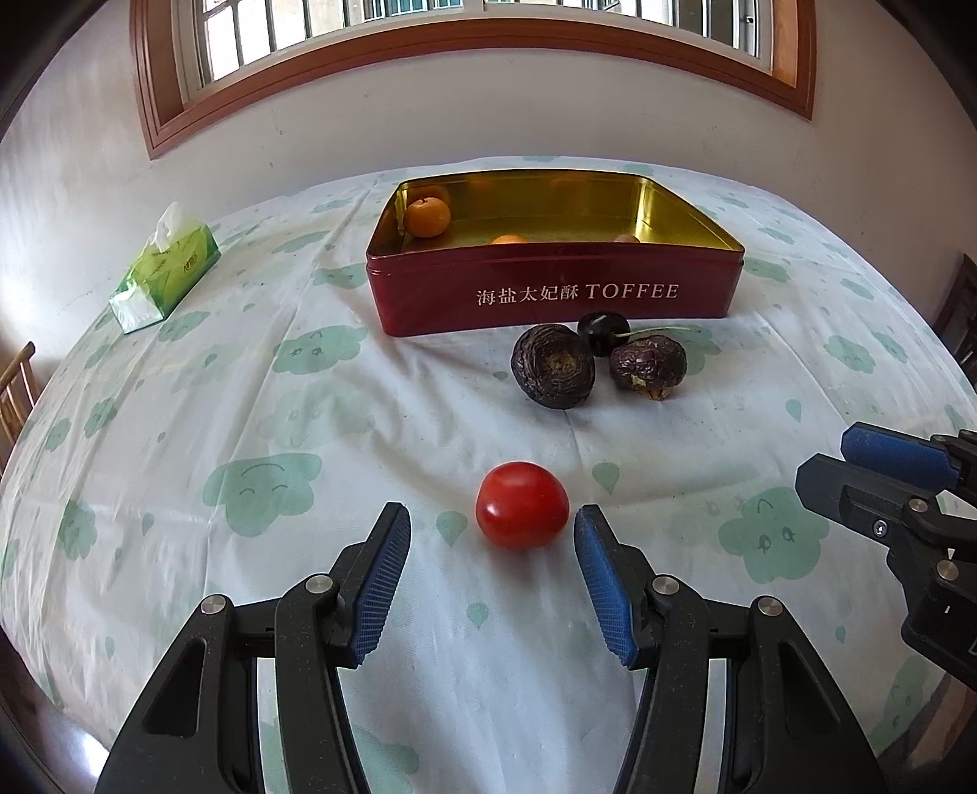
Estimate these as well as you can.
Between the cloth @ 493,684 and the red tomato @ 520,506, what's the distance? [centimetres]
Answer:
6.1 centimetres.
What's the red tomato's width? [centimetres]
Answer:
3.1 centimetres.
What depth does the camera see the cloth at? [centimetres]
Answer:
9.7 centimetres.
